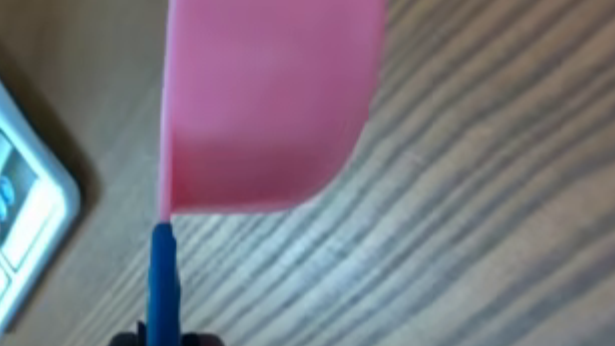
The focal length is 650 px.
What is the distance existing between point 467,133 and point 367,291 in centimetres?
6.9

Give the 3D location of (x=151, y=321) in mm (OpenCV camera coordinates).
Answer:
(-20, 19, 83)

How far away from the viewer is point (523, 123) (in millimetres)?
209

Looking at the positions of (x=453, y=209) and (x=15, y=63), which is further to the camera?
(x=15, y=63)

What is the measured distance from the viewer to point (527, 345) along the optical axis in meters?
0.222

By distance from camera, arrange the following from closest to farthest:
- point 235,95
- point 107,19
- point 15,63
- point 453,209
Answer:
point 235,95, point 453,209, point 107,19, point 15,63

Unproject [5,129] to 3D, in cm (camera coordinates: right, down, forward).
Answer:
(-15.7, -2.2, 31.6)

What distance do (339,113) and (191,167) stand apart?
25 mm

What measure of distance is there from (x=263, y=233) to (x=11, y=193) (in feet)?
0.500

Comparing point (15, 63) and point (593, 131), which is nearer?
point (593, 131)

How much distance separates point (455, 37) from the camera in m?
0.214

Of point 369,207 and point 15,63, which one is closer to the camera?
point 369,207

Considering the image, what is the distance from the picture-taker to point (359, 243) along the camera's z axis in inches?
9.68

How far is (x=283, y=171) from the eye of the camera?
10.6 cm

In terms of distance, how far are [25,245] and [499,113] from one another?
0.248m

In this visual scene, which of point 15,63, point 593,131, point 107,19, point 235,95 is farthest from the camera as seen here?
point 15,63

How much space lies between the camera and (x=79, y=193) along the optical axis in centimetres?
32.5

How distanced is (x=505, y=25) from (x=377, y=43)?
114mm

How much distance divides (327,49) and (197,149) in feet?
0.081

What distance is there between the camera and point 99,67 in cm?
30.1

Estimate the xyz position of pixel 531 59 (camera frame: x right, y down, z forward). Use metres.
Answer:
(0.064, -0.034, 0.204)

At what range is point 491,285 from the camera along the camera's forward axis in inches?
8.83

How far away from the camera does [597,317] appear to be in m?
0.210
